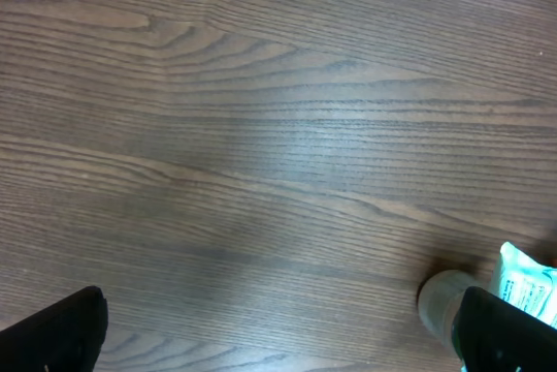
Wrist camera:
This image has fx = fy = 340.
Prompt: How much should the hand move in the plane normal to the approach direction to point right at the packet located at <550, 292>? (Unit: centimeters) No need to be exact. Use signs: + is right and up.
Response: +18, -9

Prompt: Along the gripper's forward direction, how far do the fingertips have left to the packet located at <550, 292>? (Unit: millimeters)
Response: 96

